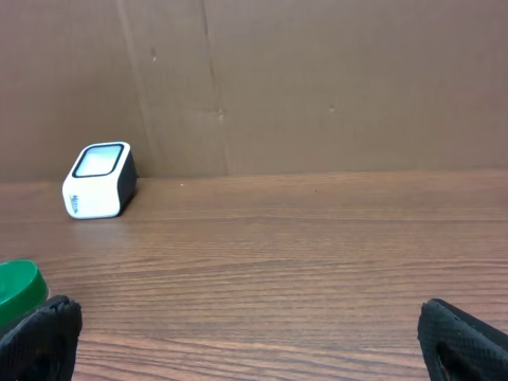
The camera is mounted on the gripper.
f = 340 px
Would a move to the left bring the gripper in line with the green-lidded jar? Yes
